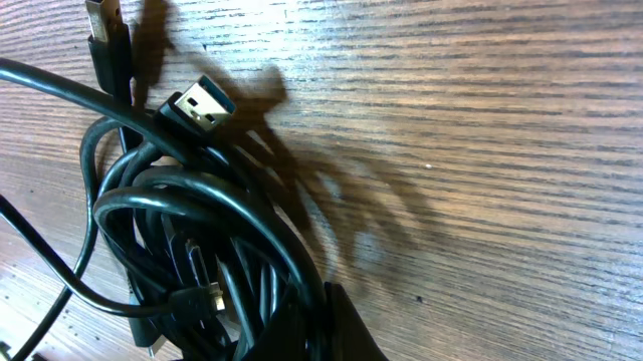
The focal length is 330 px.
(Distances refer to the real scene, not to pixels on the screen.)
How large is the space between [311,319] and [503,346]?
0.213 feet

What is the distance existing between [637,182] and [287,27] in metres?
0.09

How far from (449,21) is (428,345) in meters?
0.10

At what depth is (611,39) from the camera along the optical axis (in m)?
0.06

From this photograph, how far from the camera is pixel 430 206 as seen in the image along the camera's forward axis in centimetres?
9.1

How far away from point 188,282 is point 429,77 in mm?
110

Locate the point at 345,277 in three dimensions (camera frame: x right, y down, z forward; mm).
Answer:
(10, 36, 119)

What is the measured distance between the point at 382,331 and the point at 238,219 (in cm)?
7.1

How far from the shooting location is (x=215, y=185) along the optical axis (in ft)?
0.30

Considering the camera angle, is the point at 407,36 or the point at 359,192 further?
the point at 359,192

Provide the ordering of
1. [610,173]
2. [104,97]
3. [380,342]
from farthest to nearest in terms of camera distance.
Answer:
[380,342] > [104,97] > [610,173]

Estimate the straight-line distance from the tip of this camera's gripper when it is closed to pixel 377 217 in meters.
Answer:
0.03

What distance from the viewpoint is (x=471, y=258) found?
9.3cm

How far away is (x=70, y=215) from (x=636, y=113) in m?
0.26

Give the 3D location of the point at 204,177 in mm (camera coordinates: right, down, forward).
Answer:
(-32, -1, 92)

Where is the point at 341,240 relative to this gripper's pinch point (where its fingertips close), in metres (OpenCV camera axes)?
(0.008, -0.014, 0.017)

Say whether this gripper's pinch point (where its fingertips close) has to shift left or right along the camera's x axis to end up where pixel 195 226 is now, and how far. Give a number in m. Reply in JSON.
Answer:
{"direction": "left", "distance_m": 0.041}

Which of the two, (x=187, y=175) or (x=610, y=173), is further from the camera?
(x=187, y=175)

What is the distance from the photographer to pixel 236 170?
4.05 inches

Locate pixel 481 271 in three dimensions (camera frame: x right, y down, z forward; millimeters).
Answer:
(47, 26, 93)

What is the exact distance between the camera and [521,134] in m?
0.07

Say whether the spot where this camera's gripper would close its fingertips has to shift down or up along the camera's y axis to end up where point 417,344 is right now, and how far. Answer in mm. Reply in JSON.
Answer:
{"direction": "down", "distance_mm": 25}

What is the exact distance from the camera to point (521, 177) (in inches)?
3.05

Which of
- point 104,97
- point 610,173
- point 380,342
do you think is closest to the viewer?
point 610,173

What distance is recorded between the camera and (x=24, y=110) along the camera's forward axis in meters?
0.17

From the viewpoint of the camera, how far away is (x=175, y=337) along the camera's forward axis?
142 millimetres
